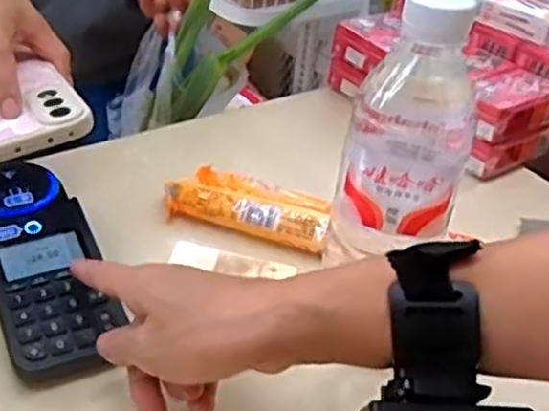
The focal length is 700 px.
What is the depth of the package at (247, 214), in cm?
54.8
